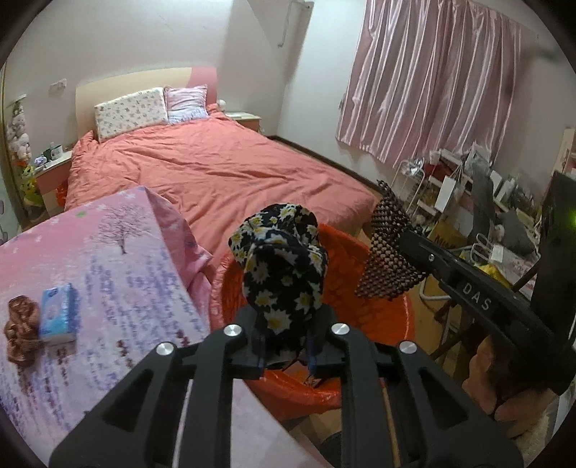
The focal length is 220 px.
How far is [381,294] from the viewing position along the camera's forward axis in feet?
0.58

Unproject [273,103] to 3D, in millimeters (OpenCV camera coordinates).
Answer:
(-173, -1783, 2610)

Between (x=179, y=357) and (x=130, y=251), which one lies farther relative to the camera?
(x=130, y=251)

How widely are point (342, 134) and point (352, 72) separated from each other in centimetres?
75.3

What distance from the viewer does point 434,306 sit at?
1.15 meters

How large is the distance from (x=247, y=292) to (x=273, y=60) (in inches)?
119.65

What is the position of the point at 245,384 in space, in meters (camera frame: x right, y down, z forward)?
(-0.038, 0.138, 0.167)

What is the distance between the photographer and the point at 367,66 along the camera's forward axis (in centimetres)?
169.8

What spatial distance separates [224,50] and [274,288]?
264.8cm

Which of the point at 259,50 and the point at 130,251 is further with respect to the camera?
the point at 259,50

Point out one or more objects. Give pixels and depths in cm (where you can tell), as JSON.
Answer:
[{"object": "pink printed cloth", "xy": [107, 259], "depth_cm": 22.2}, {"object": "black daisy-print fabric scrunchie", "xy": [280, 259], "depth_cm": 8.6}, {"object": "small blue tissue pack", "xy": [57, 313]}, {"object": "red bag", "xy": [382, 317], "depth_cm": 30.8}, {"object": "brown crinkled scrunchie", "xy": [19, 331]}, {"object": "coral-red quilted bed", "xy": [215, 172], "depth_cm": 100.4}]

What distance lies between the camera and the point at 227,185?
91.9 centimetres

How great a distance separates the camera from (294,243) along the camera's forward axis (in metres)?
0.09

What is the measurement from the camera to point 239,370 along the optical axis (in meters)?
0.06

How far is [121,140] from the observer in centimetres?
120.1

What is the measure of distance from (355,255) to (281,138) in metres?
2.99

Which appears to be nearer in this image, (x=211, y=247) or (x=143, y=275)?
(x=143, y=275)

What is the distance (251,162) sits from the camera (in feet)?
3.75
